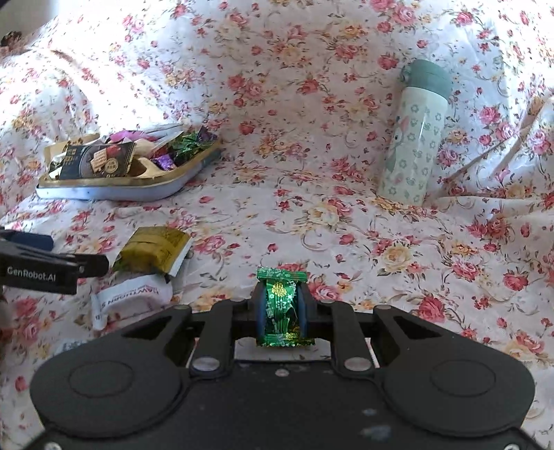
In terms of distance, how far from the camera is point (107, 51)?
290mm

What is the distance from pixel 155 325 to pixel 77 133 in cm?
53.0

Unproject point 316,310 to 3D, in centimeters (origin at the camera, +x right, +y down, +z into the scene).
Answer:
(1.3, 3.2, 9.7)

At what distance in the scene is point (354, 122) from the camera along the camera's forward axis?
349mm

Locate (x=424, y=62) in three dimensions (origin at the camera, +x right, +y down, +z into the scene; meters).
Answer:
(0.169, -0.200, 0.232)

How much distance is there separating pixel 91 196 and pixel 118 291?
0.660ft

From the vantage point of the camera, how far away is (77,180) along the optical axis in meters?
0.26

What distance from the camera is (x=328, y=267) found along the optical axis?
19.6 centimetres

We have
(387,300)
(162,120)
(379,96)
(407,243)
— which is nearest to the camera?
(387,300)

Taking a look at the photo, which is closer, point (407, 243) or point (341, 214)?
point (407, 243)

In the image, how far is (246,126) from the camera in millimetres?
395

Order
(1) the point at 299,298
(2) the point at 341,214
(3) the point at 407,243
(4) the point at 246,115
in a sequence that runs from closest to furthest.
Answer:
(1) the point at 299,298 < (3) the point at 407,243 < (2) the point at 341,214 < (4) the point at 246,115

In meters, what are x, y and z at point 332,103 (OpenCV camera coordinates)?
(0.069, -0.179, 0.337)

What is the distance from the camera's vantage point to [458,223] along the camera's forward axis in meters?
0.25

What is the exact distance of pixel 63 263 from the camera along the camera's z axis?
117 mm

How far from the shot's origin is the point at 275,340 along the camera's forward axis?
11.5 cm

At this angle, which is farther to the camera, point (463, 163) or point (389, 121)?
point (389, 121)

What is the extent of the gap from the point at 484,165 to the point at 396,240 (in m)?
0.17

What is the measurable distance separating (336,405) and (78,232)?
11.70 inches

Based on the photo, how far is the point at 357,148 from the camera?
367 mm

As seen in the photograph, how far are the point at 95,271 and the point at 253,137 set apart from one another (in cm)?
32.2

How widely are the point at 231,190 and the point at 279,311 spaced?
0.20 m

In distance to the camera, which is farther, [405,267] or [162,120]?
[162,120]
